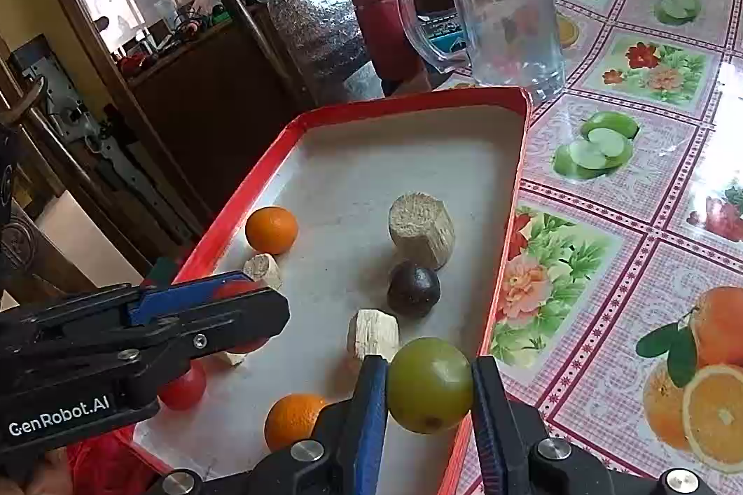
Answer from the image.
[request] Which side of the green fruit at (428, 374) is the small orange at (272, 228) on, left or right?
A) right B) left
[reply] B) left
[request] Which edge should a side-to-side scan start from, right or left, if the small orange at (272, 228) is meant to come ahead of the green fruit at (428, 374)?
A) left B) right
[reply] A) left
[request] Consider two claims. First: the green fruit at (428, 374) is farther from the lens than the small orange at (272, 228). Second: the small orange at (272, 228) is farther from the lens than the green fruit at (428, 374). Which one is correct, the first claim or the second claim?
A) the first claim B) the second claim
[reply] B) the second claim
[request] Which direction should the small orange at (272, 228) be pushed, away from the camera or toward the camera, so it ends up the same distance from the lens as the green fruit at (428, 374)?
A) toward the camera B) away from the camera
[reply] A) toward the camera
